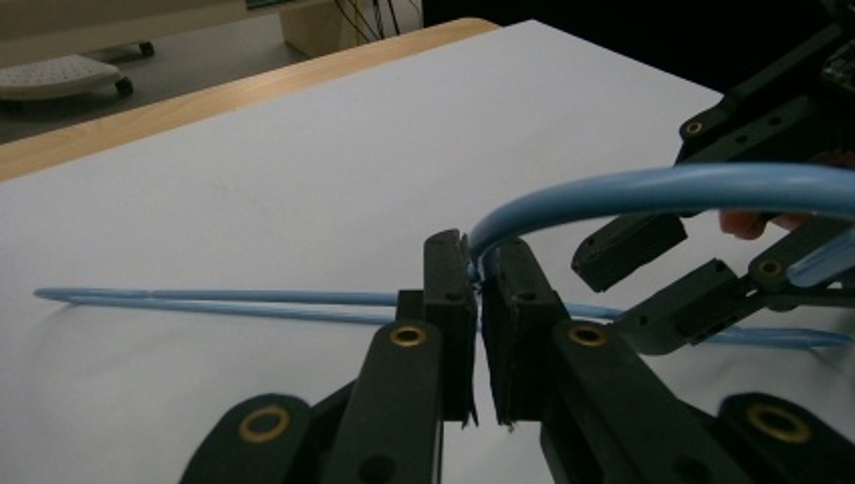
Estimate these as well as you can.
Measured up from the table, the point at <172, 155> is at 0.0 cm.
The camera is 19.3 cm above the table.
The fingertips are 10.7 cm off the table.
